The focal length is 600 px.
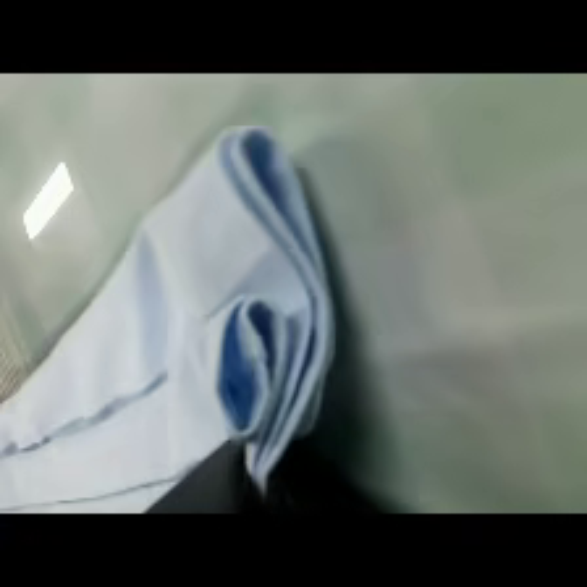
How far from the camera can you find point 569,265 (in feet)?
0.332

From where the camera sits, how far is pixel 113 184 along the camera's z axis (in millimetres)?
223

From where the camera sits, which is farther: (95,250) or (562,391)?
(95,250)

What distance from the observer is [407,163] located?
120 mm

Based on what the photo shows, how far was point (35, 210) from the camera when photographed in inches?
11.77

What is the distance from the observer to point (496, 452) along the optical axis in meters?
0.126

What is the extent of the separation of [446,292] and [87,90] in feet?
0.514

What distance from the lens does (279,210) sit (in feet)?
0.494

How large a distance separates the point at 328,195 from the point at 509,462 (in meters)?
0.070

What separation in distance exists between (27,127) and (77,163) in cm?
4.9

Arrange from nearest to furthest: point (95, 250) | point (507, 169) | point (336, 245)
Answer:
point (507, 169) < point (336, 245) < point (95, 250)

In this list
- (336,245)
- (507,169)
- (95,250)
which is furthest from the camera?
(95,250)

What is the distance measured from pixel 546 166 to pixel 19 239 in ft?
0.965

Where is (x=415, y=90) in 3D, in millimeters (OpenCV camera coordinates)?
(30, -45, 114)

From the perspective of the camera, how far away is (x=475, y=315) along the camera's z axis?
120 millimetres

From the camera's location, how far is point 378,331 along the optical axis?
0.465ft

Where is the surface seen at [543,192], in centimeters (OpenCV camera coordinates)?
(4.8, -2.2, 10.1)

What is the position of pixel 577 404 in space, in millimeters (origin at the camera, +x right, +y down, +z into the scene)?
(58, 14, 109)

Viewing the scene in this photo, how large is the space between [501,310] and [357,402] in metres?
0.051

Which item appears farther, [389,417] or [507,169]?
[389,417]

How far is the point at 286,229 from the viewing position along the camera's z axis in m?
0.146

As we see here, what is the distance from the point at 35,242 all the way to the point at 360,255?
8.86 inches

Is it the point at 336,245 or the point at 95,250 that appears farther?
the point at 95,250
